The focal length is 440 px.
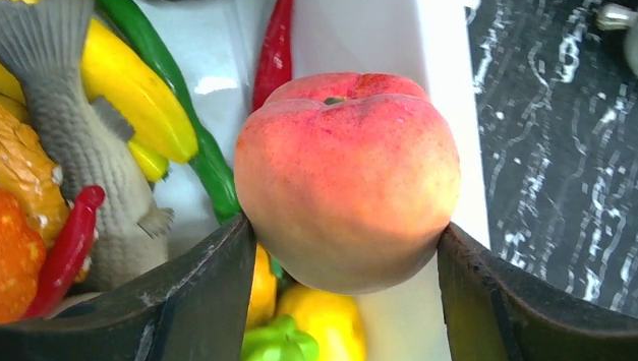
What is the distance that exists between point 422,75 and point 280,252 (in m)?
0.096

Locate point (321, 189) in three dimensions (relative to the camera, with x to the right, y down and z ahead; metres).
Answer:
(0.001, 0.002, 0.116)

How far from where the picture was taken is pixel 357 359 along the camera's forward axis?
11.30 inches

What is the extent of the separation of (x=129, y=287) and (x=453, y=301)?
8.1 cm

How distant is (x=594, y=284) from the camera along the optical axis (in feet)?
1.516

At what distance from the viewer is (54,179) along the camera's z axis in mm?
205

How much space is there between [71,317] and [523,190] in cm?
40.4

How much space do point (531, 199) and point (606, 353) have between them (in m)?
0.400

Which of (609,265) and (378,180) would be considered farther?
(609,265)

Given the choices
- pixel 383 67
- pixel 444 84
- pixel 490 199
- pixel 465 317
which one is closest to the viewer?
pixel 465 317

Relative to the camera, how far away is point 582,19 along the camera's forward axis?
393 millimetres

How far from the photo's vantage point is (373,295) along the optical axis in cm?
28.1

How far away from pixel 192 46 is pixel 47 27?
89 millimetres

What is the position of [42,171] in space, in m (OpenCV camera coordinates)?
(-0.121, -0.004, 0.201)

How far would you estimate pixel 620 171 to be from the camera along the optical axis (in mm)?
448

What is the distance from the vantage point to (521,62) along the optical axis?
37.5 centimetres

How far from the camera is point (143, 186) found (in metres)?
0.244

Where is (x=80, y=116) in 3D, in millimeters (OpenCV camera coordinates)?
(-110, -30, 211)

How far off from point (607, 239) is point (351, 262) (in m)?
0.457

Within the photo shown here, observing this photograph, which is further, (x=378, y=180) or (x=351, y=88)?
(x=351, y=88)

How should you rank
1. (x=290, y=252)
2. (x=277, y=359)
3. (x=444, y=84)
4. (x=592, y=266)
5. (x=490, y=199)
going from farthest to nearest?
1. (x=592, y=266)
2. (x=490, y=199)
3. (x=277, y=359)
4. (x=444, y=84)
5. (x=290, y=252)

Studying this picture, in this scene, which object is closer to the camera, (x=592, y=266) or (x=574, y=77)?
(x=574, y=77)

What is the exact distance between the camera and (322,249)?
0.404 feet
